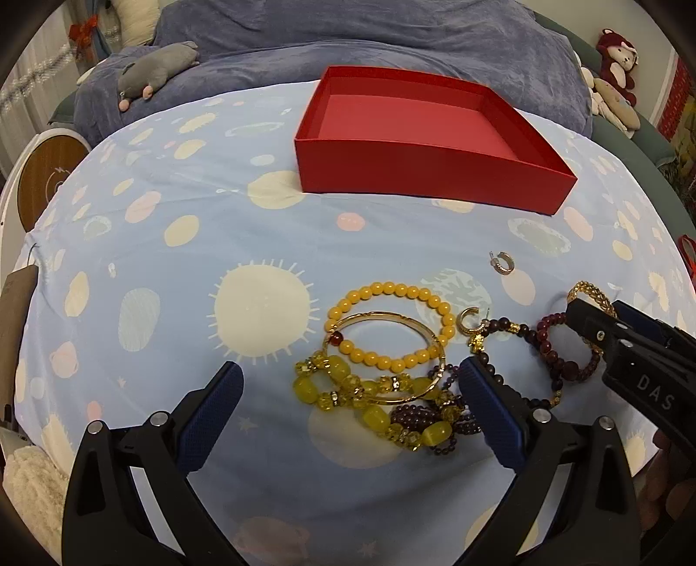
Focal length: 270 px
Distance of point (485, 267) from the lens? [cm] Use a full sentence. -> The depth of point (485, 267) is 16.8 cm.
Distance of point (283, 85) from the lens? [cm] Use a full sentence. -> The depth of point (283, 85) is 36.3 cm.
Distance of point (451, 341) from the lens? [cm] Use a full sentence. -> The depth of point (451, 341) is 14.3 cm.
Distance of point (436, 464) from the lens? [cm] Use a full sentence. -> The depth of point (436, 464) is 10.6 cm.
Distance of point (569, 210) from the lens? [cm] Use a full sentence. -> The depth of point (569, 210) is 20.8 cm.
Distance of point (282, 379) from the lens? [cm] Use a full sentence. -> The depth of point (282, 379) is 13.0 cm.
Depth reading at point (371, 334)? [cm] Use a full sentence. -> Point (371, 334) appears at a camera distance of 14.5 cm.
